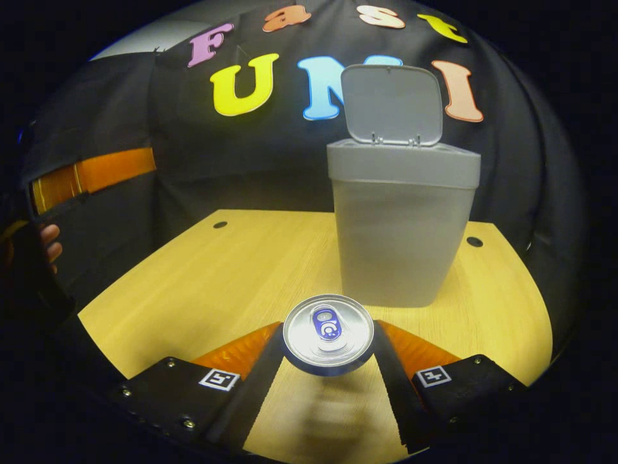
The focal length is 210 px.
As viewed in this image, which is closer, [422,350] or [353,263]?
[422,350]

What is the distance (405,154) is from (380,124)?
0.197 metres

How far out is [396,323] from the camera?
0.268m

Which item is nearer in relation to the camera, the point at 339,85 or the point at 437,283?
the point at 437,283

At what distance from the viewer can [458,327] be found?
0.227 meters

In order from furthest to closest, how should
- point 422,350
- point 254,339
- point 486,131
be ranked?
point 486,131 → point 254,339 → point 422,350

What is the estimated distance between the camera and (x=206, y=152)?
0.695m

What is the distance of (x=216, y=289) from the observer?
388 millimetres

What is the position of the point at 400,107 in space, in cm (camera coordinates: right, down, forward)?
(15.9, -26.2, 28.3)

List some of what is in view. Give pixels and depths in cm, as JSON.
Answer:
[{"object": "pop can", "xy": [328, 334], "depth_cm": 12.0}, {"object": "wooden table", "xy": [224, 276], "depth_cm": 42.2}, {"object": "grey desktop bin", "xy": [400, 239], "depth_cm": 23.7}]

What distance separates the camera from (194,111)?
0.604m

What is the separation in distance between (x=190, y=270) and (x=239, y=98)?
65.2 cm

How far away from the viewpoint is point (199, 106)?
23.21 inches

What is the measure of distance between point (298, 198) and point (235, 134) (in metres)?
0.366

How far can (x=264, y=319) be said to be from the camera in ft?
1.018

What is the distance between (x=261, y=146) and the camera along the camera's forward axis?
64.4cm

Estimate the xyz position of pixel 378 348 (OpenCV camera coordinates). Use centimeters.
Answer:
(4.4, 8.8, 10.9)

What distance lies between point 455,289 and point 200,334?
47.9 centimetres
